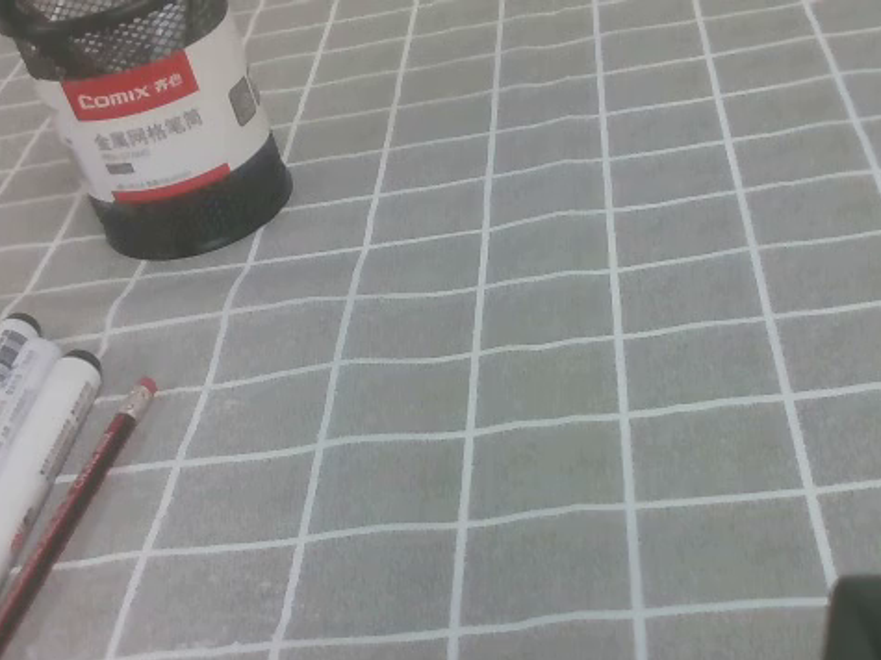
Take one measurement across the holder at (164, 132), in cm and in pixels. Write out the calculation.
Actual size ~ 7.7 cm
Opposite edges: (63, 139), (248, 73)
Size in pixels = sqrt((248 - 63)**2 + (139 - 73)**2) = 196 px
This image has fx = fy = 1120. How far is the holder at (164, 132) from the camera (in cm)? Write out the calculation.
Depth = focal length * actual size / size in pixels = 1120 * 7.7 / 196 = 44.0 cm
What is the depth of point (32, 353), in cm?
40.1
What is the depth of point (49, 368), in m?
0.40
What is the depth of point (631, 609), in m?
0.29
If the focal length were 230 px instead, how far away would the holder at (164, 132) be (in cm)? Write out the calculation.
Depth = focal length * actual size / size in pixels = 230 * 7.7 / 196 = 9.0 cm
